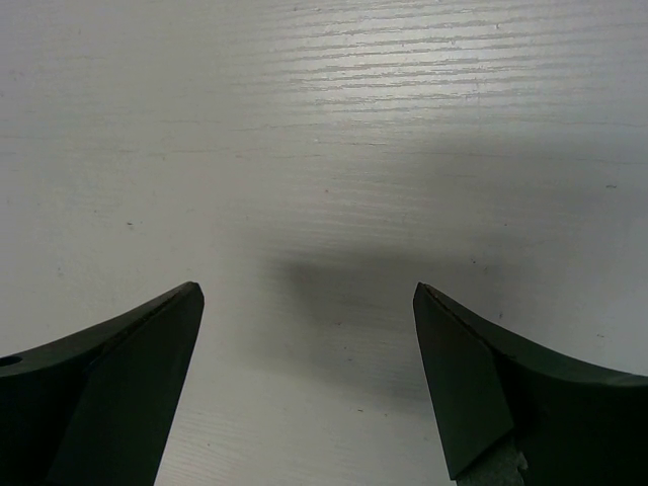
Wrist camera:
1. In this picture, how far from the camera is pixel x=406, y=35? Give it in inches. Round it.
6 in
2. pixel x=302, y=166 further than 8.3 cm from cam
yes
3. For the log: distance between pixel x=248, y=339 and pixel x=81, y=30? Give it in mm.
180 mm
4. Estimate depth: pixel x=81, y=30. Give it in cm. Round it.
20 cm
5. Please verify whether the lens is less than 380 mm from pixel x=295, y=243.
yes
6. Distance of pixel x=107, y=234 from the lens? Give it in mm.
229 mm
